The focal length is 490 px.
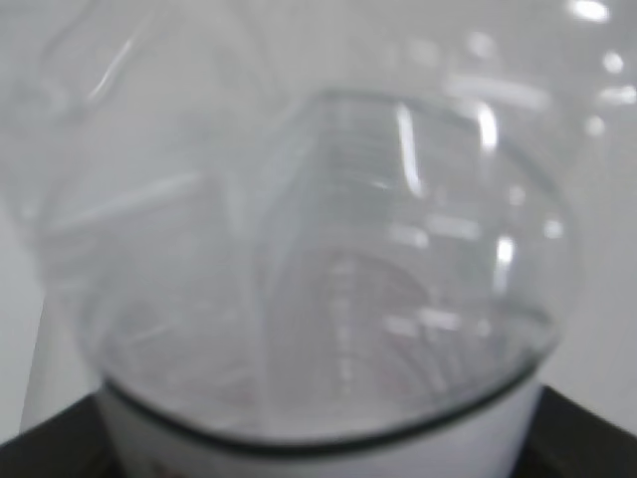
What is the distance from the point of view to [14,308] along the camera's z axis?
384 millimetres

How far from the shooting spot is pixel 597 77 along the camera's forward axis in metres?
0.370

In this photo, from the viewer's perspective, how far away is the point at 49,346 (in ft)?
1.324

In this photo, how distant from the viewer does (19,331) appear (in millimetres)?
389

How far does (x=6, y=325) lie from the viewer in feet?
1.232

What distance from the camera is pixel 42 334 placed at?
406 mm
